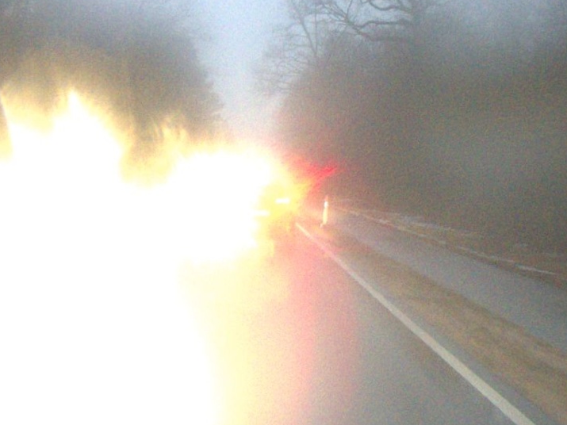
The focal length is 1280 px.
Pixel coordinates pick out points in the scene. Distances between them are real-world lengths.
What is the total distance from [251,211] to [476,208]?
2442cm

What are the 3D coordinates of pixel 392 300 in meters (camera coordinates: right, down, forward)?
(1.45, 1.12, 17.16)

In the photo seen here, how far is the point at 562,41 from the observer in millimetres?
39411

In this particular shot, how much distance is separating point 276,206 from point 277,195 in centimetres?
24

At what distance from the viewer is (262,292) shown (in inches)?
1129

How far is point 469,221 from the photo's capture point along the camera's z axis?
169ft

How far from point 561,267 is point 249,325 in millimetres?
6967

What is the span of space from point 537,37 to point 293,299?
1575 centimetres

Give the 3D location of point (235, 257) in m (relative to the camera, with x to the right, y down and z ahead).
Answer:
(-1.07, 0.95, 28.72)

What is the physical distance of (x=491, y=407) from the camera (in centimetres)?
955

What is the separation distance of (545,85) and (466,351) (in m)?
28.7

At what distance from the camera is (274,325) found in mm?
28610

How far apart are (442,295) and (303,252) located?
1057 centimetres

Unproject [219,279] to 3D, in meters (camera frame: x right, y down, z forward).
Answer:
(-1.44, 1.42, 28.72)

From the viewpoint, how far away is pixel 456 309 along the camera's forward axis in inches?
668

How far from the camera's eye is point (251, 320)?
2859 centimetres

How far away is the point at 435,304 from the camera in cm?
1743

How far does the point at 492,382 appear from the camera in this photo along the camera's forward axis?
1015cm
